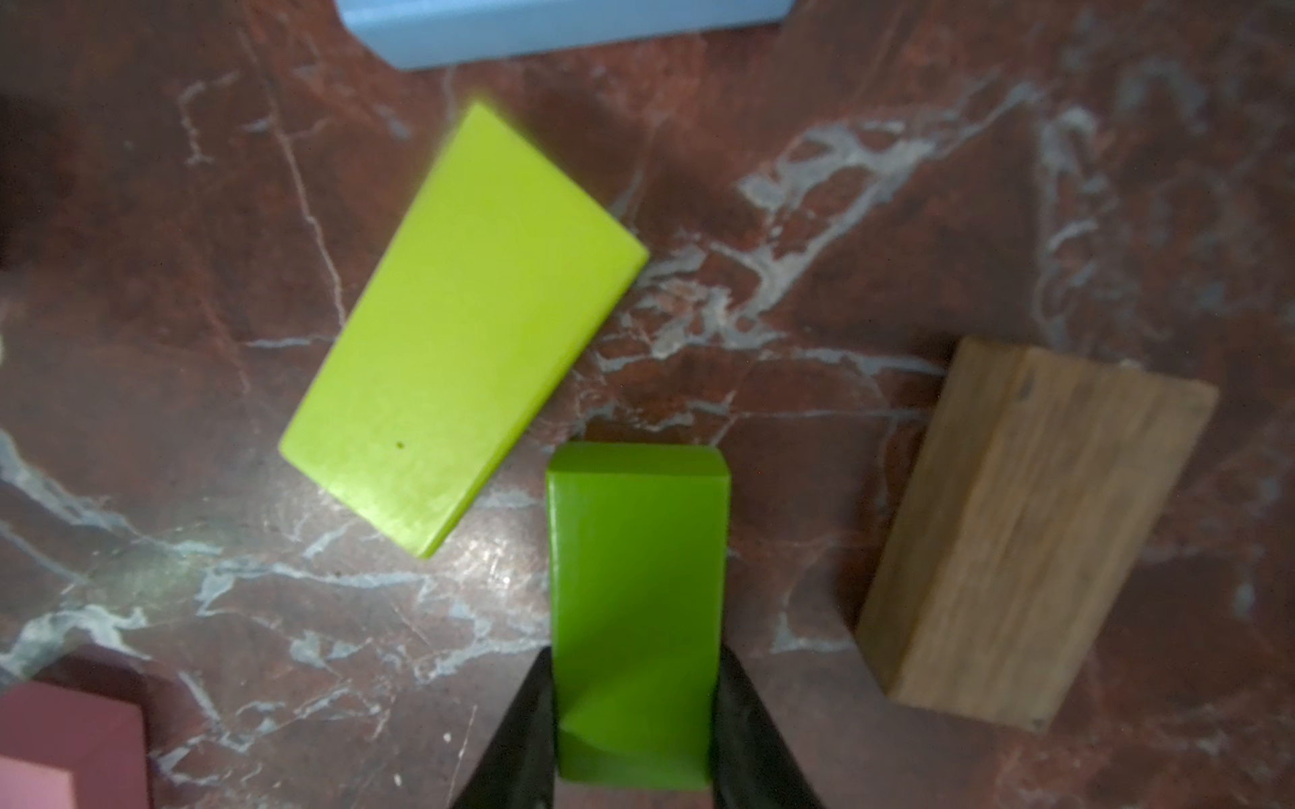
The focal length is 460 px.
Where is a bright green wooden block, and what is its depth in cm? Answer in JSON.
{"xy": [510, 265], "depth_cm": 6.5}
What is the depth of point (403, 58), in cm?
6.8
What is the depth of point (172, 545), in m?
0.096
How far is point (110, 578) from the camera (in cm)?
9.9
